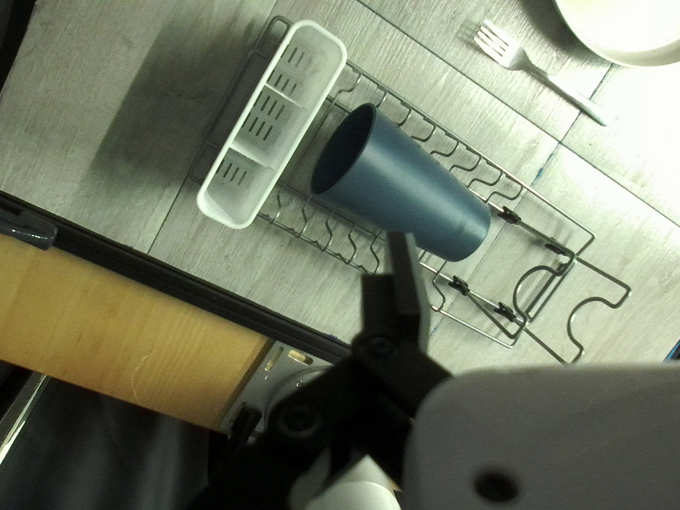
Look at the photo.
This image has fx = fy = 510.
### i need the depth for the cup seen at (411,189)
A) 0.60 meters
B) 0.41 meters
B) 0.41 meters

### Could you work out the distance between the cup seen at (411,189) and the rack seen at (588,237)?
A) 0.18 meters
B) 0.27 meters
B) 0.27 meters

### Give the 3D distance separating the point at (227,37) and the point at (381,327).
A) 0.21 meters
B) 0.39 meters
B) 0.39 meters

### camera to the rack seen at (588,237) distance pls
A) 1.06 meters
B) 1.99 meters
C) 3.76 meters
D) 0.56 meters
D) 0.56 meters

